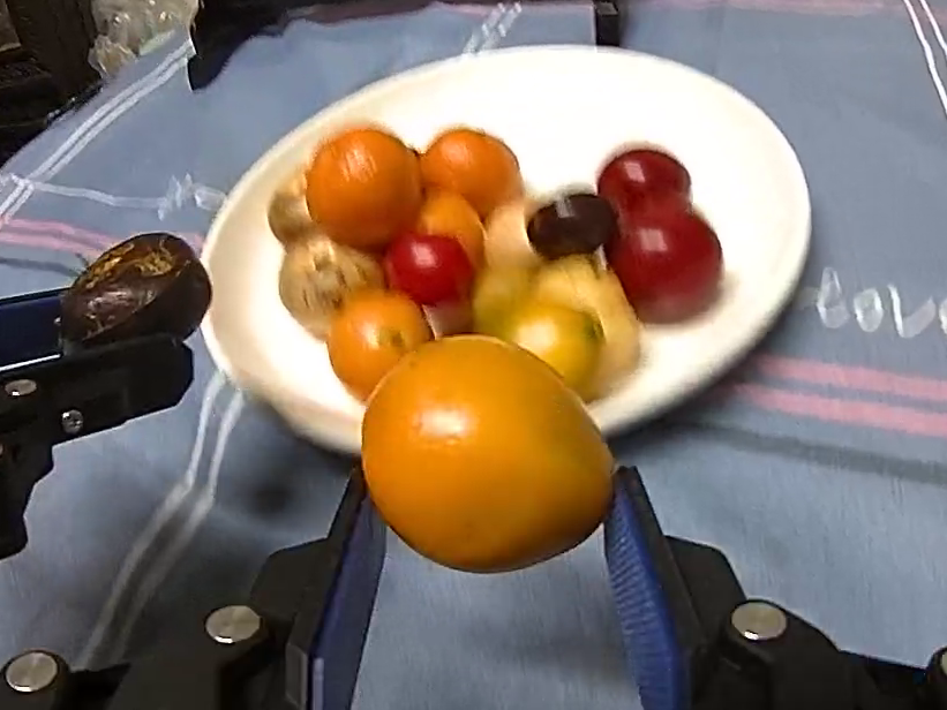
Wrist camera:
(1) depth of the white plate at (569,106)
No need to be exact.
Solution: approx. 36cm
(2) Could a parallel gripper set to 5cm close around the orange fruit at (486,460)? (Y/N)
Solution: Y
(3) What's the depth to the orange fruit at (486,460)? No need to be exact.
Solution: approx. 10cm
